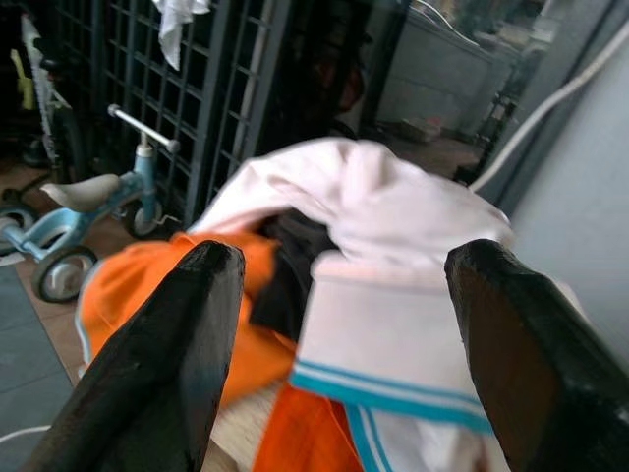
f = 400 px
Between the surface at x=516, y=287 and the surface at x=305, y=182, the greater distance from the camera belongs to the surface at x=305, y=182.
Relative to the camera, the surface at x=329, y=173 sits at a depth of 25.3 centimetres.
The surface at x=187, y=295 sits 7.1 centimetres from the camera.
Measured from the camera, the closer of the surface at x=491, y=325 and the surface at x=355, y=192 is the surface at x=491, y=325.
In this image, the depth of the surface at x=483, y=310 is roughly 8.3 centimetres.
The straight-line distance between the surface at x=187, y=295 and the surface at x=516, y=287 is 5.9 centimetres.
The surface at x=483, y=310 and the surface at x=329, y=173 are 18.0 centimetres apart.
